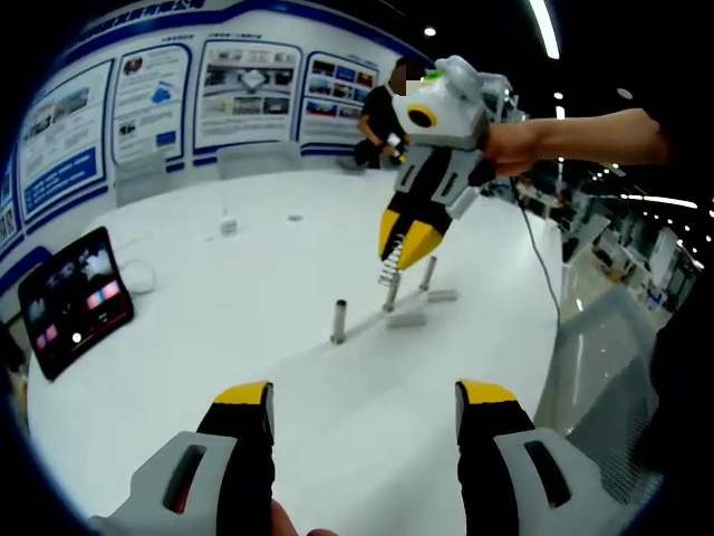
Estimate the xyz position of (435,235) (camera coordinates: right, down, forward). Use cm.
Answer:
(6.3, -3.2, 19.0)

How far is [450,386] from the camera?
225 mm

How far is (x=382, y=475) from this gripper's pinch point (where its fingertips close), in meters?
0.11

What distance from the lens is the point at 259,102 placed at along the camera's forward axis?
152.7 centimetres

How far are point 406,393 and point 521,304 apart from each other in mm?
313

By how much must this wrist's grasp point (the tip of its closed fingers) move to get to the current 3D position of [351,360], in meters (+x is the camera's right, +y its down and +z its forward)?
(-0.013, 0.035, 0.129)

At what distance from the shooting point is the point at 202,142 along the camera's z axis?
55.25 inches

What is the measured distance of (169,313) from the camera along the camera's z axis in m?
0.24

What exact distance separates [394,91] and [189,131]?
1611 mm

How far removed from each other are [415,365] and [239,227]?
45.3 cm

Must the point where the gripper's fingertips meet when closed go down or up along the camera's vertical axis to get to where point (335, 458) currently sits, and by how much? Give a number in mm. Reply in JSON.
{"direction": "down", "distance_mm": 95}

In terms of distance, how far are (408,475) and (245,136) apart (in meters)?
2.29

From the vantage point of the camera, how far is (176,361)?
0.624 feet

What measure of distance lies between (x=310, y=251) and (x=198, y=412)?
0.32m

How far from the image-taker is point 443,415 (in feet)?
0.64

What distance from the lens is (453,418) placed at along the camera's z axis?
0.631 feet

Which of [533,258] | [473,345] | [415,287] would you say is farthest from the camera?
[533,258]

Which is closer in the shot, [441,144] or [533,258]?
[441,144]

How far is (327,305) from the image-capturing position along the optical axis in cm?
31.2

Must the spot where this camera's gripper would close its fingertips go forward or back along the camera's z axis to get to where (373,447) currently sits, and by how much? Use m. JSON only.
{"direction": "forward", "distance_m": 0.049}

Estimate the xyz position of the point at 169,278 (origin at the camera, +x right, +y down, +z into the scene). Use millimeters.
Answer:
(-315, 8, 295)

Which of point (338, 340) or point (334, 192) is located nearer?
point (338, 340)

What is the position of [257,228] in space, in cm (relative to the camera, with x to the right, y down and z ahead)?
(-22.7, -9.9, 47.7)

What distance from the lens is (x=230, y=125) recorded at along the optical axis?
1.49m

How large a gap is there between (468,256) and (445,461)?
1.472ft

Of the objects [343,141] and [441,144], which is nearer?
[441,144]

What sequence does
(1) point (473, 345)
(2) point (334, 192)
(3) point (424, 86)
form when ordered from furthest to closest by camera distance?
1. (2) point (334, 192)
2. (1) point (473, 345)
3. (3) point (424, 86)
